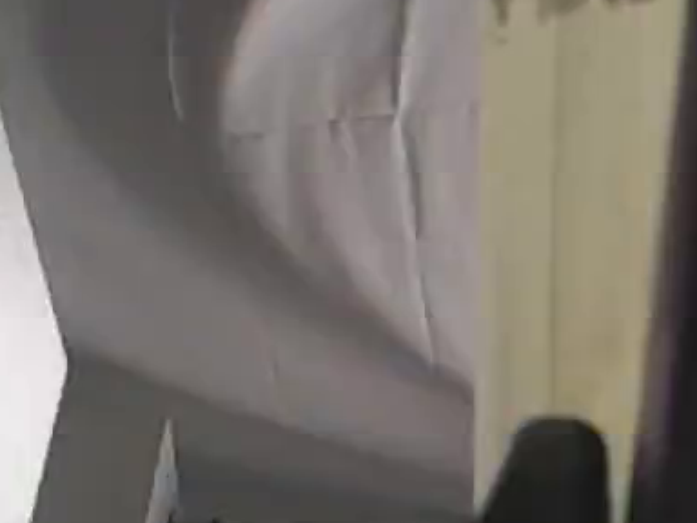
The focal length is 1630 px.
### How far does point (106, 160) lie from the point of view of this shot?
6.5 feet

### Is the gap between the camera and point (385, 46) smaller than 3.1 feet? Reply YES or NO.
NO

### I'd like to know which is nearer the camera: point (338, 513) or point (451, 51).
point (451, 51)

### Report the depth value at point (414, 198).
6.7 feet

### Straight-line distance, point (385, 46) to point (414, 198)?
1.1 feet

### Find the distance between point (387, 57) and the camera.
5.8 feet

